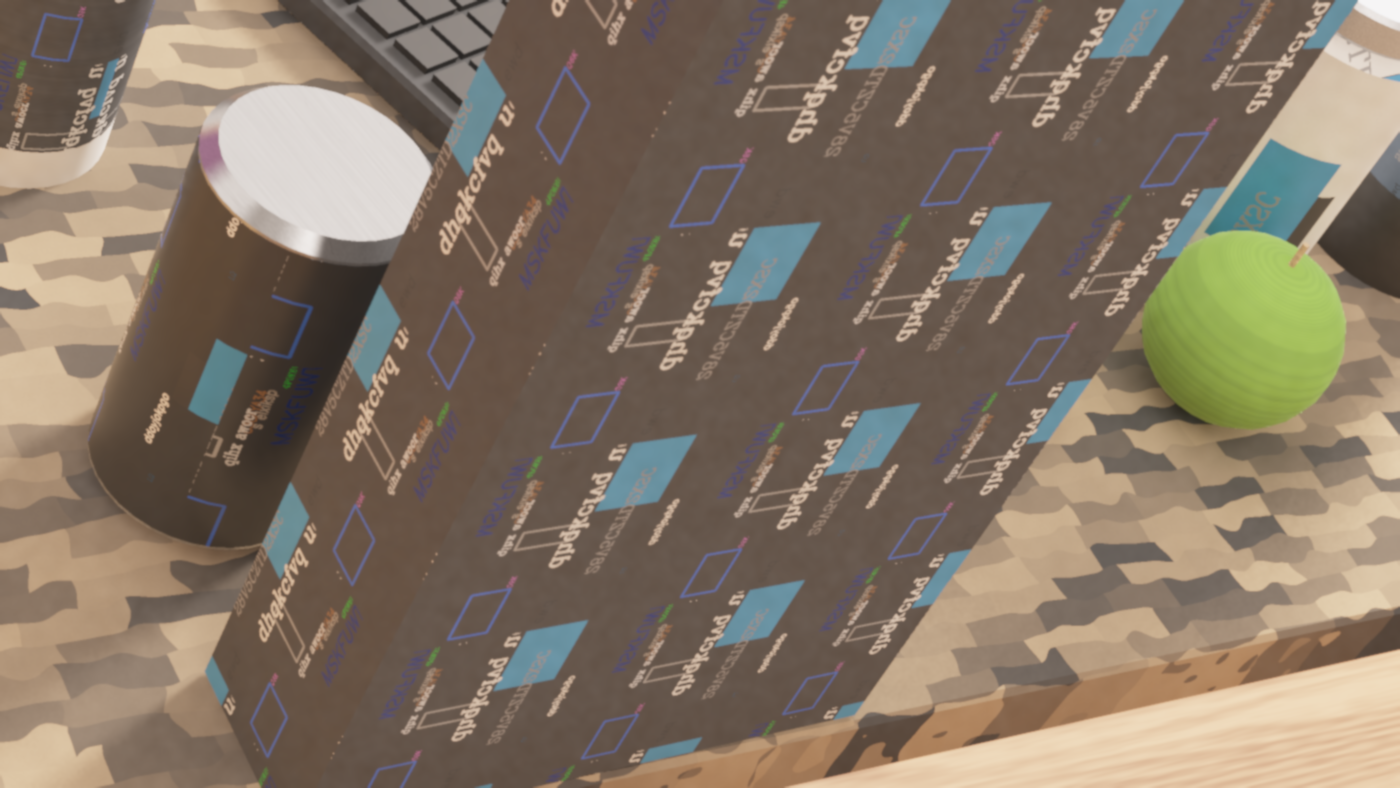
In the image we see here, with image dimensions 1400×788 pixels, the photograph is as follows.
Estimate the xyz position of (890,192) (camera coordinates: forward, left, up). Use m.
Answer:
(0.627, -0.043, 0.045)

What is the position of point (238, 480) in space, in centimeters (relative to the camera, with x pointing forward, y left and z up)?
(76.1, 12.5, -2.3)

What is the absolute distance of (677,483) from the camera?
68.0 centimetres

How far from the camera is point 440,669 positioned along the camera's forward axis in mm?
694

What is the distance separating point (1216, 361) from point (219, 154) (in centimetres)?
40.4

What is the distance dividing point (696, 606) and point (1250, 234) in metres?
0.347

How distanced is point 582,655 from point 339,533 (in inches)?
3.03

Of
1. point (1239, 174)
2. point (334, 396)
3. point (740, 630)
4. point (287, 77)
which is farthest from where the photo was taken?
point (1239, 174)

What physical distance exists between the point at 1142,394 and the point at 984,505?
25.5 centimetres

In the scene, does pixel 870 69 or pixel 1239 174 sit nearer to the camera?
pixel 870 69

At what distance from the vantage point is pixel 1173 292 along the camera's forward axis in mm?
988

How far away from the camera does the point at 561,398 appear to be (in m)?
0.626

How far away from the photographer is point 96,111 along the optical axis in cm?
84.8

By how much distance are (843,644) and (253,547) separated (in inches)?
6.66

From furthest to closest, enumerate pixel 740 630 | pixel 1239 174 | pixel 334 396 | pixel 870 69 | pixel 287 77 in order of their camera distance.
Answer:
pixel 1239 174 > pixel 287 77 > pixel 740 630 > pixel 334 396 > pixel 870 69

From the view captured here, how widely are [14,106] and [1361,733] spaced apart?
1783 mm

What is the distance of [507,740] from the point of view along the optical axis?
29.19 inches

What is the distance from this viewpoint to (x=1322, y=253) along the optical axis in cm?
112.8

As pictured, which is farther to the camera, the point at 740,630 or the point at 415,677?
the point at 740,630

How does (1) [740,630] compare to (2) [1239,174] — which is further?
(2) [1239,174]

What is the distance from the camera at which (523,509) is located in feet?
2.147

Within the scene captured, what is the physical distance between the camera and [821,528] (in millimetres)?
736

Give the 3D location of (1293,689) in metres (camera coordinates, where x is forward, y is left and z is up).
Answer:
(2.400, -0.507, -0.253)
